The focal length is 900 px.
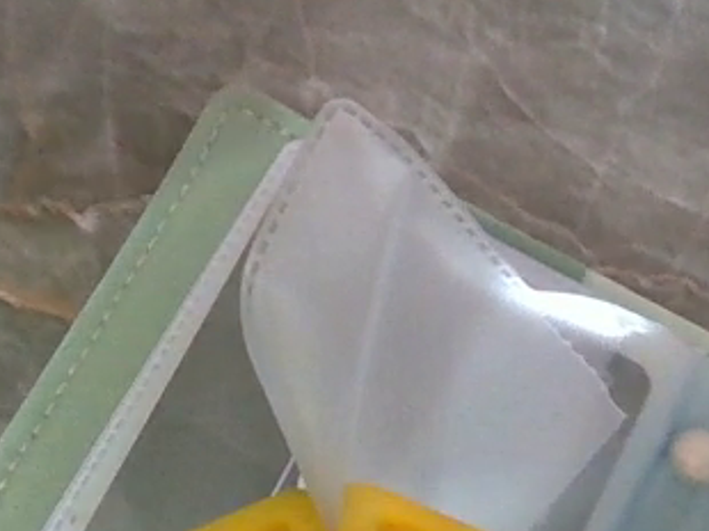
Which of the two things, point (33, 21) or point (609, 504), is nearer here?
point (609, 504)

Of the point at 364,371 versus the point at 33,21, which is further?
the point at 33,21

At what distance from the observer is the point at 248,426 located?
0.124 meters

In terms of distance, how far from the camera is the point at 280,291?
0.395ft

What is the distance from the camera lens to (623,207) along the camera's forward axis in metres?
0.122

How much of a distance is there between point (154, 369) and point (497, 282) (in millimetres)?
50

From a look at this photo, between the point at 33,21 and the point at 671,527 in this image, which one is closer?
the point at 671,527

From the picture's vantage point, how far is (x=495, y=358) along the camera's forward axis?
118 mm

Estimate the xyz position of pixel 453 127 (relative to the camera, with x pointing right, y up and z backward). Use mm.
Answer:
(14, 20, -127)

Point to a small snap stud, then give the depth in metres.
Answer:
[700, 452], 0.114 metres

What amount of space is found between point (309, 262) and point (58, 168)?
0.044 metres

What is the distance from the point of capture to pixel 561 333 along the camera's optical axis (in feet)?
0.388

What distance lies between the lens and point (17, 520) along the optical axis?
0.129 meters

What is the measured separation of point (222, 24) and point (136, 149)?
0.023 metres

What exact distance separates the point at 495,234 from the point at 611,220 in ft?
0.052

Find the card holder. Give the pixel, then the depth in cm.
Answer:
(44, 445), 13.0 cm

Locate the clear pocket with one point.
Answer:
[399,344]

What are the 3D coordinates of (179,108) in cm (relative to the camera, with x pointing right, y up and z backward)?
(-2.6, 2.4, -13.3)

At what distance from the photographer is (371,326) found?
0.390 ft

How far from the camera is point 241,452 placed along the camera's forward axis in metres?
0.124
